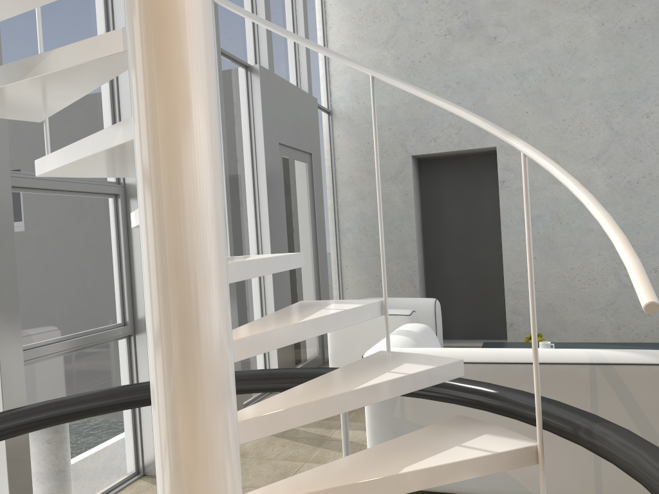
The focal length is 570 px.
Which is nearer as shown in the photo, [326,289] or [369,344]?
[369,344]

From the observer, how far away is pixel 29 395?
2525mm

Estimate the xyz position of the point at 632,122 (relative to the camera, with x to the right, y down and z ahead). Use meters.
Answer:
(2.94, -1.21, 5.55)

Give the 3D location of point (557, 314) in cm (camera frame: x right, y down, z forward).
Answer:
(233, 69, 584)

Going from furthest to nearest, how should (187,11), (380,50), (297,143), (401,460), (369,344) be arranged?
(380,50) > (297,143) > (369,344) > (401,460) > (187,11)

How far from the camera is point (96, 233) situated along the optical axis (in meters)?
2.97

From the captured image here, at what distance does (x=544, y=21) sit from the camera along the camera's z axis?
5782 mm

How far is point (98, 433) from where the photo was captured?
2.90 meters

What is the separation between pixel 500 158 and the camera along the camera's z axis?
597 centimetres

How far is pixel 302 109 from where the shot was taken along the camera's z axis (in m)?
5.49

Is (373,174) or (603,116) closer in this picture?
(603,116)

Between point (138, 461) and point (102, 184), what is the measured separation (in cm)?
153

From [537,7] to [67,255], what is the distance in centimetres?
517

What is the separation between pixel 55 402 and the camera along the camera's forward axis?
2.17 meters

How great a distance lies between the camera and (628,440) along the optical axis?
144 centimetres

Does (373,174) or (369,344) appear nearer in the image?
(369,344)

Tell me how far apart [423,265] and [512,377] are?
424cm

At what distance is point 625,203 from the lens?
5.60 metres

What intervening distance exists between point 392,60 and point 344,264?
235 cm

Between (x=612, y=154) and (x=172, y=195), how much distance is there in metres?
5.42

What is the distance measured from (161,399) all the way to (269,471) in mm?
2020

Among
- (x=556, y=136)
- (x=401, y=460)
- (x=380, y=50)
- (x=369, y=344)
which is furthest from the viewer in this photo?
(x=380, y=50)

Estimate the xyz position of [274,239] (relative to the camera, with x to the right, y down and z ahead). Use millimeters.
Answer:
(-458, -62, 4748)
